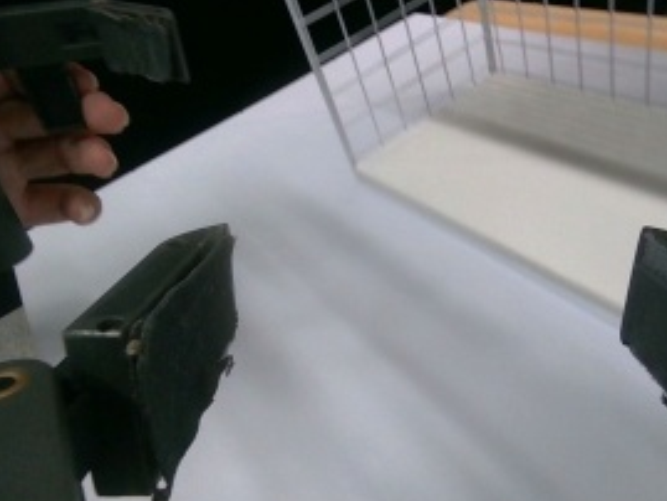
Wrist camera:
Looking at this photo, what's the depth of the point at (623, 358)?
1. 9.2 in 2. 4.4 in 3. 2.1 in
1.
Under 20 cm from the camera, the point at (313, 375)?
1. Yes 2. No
2.
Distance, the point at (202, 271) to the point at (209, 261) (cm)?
0.3 cm
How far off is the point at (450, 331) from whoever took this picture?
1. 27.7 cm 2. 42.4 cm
1.
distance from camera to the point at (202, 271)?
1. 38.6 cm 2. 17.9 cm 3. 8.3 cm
3.
